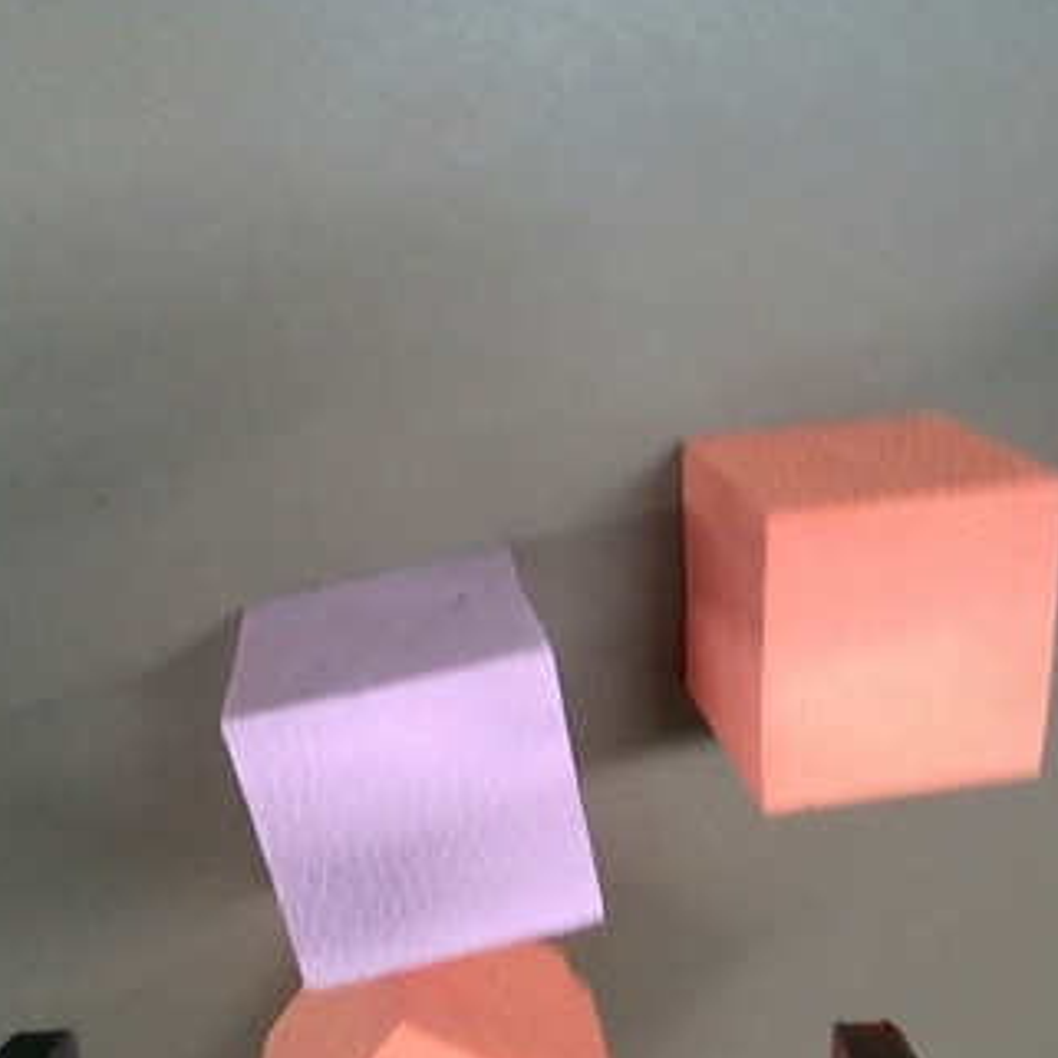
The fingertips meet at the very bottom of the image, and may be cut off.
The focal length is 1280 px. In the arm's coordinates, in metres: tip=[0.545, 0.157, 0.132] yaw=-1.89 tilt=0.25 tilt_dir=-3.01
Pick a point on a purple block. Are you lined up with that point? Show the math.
Purple block: pixel (393, 716)
Where the gripper would land: (435, 762)
Error right in the image ≈ -0.008 m
Error up in the image ≈ 0.010 m
Image right, in the arm's axes = (cos(yaw), sin(yaw)) = (cos(-1.89), sin(-1.89)) = (-0.314, -0.949)
Image up, in the arm's axes = (-sin(yaw), cos(yaw)) = (0.949, -0.314)
Move = error right · image right + error up · image up = -0.008 · (-0.314, -0.949) + 0.010 · (0.949, -0.314) = (0.012, 0.004) m
Goal = tip + move = (0.545, 0.157) + (0.012, 0.004) = (0.557, 0.161) m
Length of the move = √(0.012² + 0.004²) = 0.013 m
Lined up (within 0.02 m)? 0.013 < 0.02, so yes
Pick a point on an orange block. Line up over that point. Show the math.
Orange block: pixel (878, 558)
Where the gripper would land: (435, 762)
Error right in the image ≈ 0.084 m
Error up in the image ≈ 0.033 m
Image right, in the arm's axes = (cos(yaw), sin(yaw)) = (cos(-1.89), sin(-1.89)) = (-0.314, -0.949)
Image up, in the arm's axes = (-sin(yaw), cos(yaw)) = (0.949, -0.314)
Move = error right · image right + error up · image up = 0.084 · (-0.314, -0.949) + 0.033 · (0.949, -0.314) = (0.005, -0.090) m
Goal = tip + move = (0.545, 0.157) + (0.005, -0.090) = (0.550, 0.067) m
Length of the move = √(0.005² + (-0.090)²) = 0.090 m
Lined up to begin with (within 0.02 m)? 0.090 ≥ 0.02, so no
